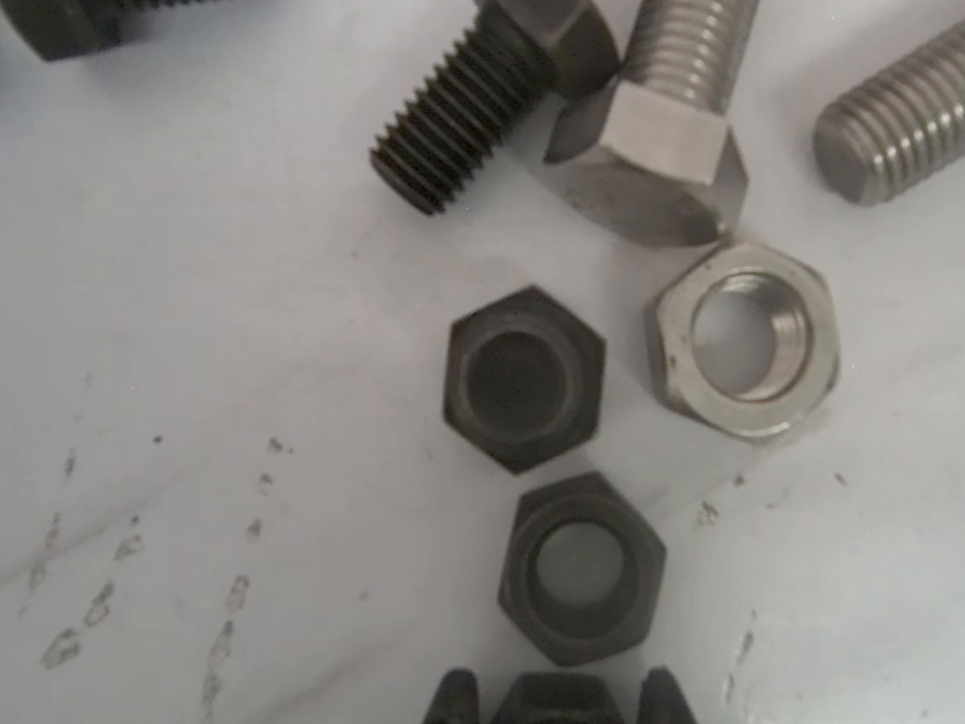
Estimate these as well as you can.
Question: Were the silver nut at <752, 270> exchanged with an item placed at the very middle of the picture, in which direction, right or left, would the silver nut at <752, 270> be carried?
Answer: left

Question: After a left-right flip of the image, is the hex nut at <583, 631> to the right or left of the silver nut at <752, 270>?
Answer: right

